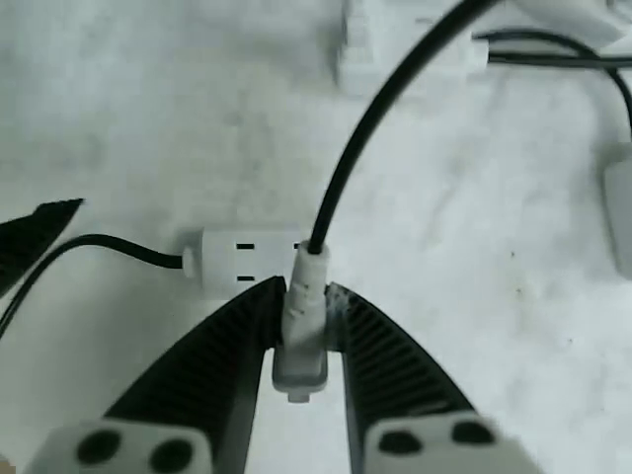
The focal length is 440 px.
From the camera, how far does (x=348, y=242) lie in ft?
0.60

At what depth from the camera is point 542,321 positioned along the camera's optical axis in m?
0.18

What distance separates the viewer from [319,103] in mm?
186

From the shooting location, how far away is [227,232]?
16.6 centimetres

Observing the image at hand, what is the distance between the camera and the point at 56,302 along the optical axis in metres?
0.18

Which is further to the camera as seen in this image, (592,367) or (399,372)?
(592,367)

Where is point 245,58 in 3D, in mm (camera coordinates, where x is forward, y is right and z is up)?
(186, -33, 74)

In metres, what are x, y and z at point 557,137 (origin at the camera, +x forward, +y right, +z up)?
(0.185, 0.096, 0.041)

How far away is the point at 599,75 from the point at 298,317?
0.17m

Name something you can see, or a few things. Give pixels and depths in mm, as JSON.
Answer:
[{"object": "white plug", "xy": [301, 346], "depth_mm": 118}, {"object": "socket", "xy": [238, 259], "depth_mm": 165}]

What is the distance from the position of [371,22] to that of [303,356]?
11.7 cm

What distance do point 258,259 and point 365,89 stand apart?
7.8cm

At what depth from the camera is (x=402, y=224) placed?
0.18m

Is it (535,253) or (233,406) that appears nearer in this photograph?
(233,406)

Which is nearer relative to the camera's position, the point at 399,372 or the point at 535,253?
the point at 399,372

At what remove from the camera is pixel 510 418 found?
0.594ft

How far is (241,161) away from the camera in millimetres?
185

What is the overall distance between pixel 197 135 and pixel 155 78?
2.9cm
